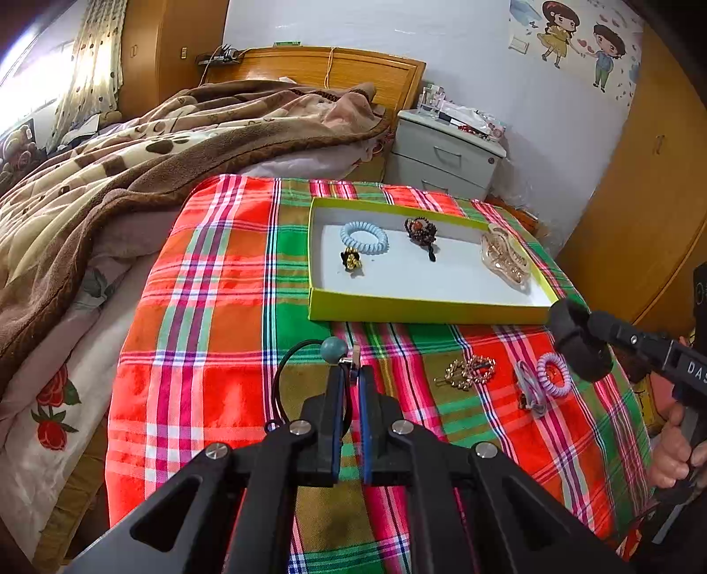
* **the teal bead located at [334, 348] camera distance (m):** 0.13
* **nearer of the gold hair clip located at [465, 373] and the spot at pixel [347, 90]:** gold hair clip located at [465, 373]
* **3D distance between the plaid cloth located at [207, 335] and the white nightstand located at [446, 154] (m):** 0.94
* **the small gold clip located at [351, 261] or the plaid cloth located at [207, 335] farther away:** small gold clip
